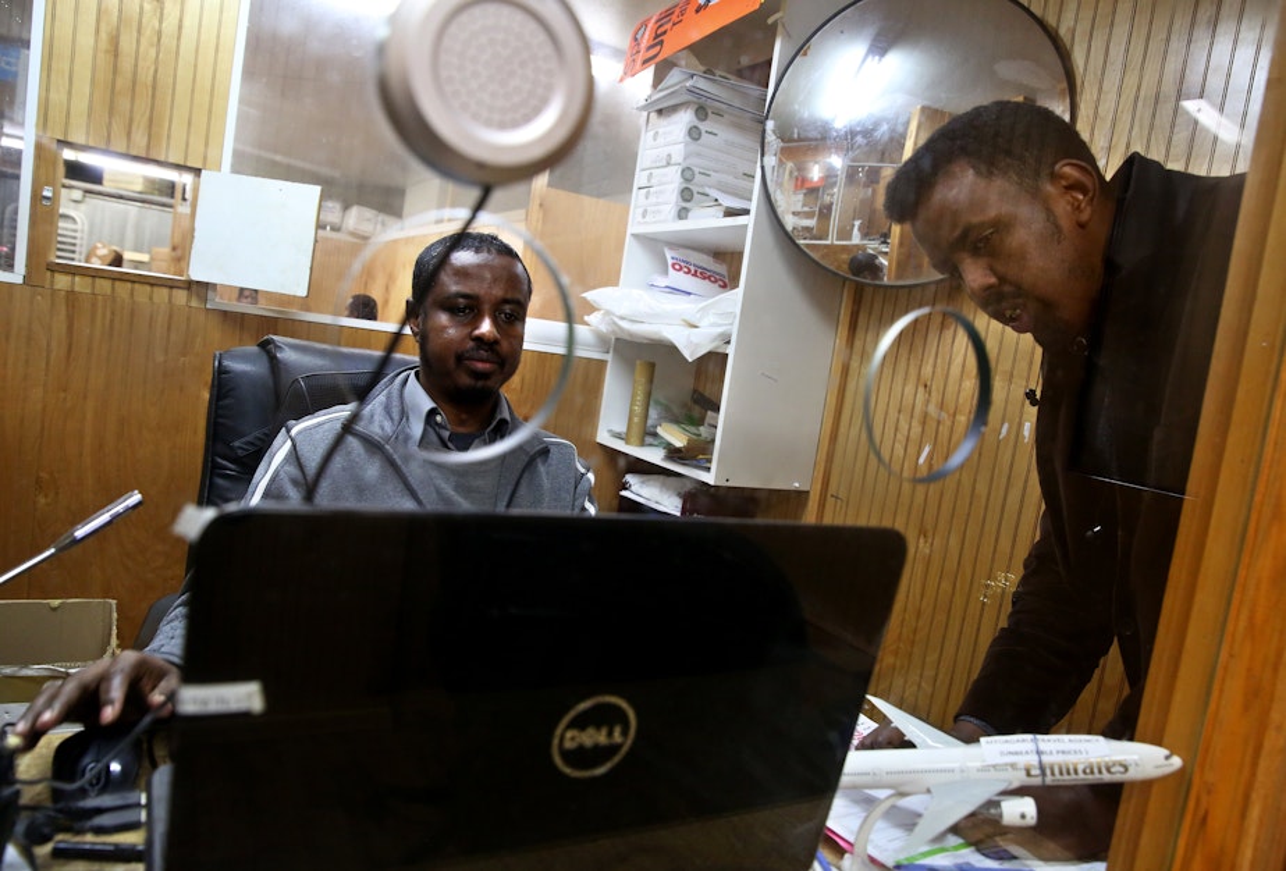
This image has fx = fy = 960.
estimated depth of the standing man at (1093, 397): 111.3 cm
